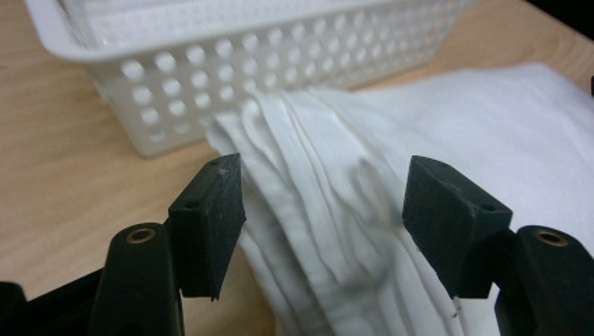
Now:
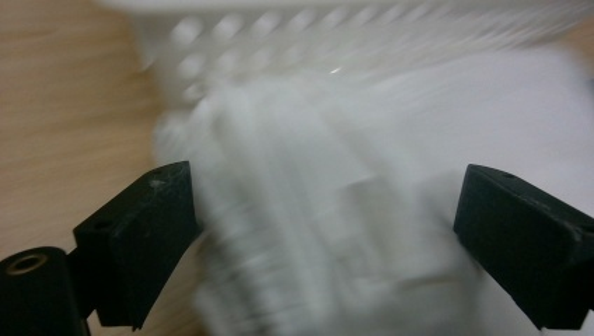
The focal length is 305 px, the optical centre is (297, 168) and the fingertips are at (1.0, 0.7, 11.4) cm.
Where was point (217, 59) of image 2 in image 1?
[123, 67]
